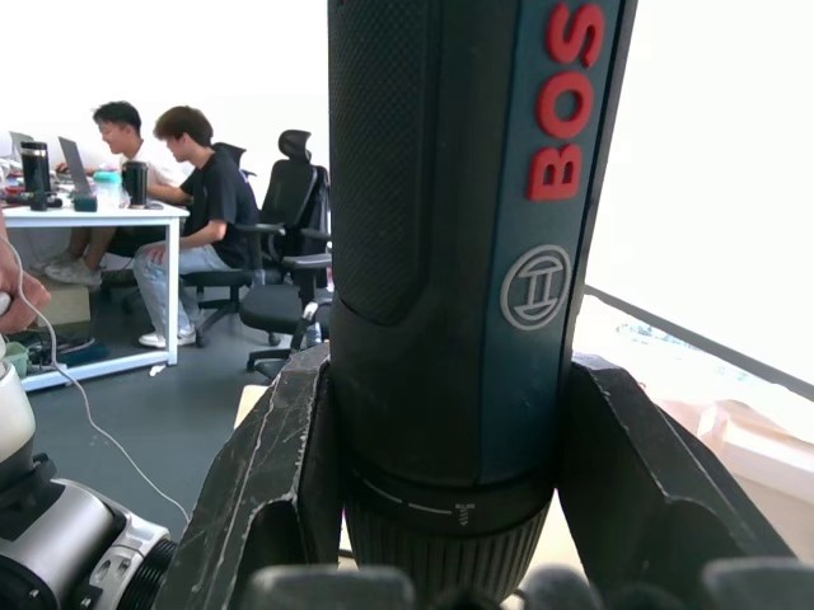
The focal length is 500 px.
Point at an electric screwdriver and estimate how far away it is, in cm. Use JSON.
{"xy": [473, 107], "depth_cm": 5.4}
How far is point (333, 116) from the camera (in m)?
0.064
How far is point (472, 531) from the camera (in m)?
0.075
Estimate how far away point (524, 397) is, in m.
0.069
